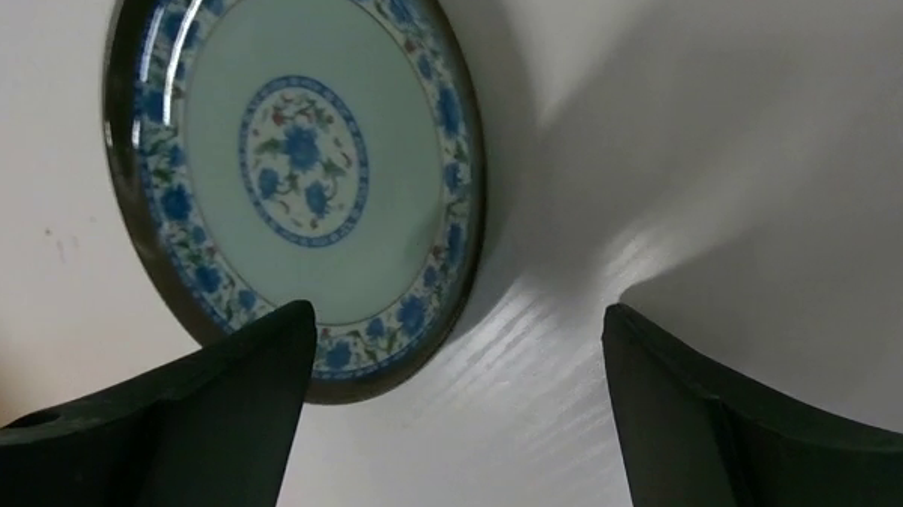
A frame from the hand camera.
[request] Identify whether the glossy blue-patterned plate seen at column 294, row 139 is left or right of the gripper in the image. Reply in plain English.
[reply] Should be left.
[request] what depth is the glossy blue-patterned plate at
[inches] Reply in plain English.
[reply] I'd say 7.2 inches.
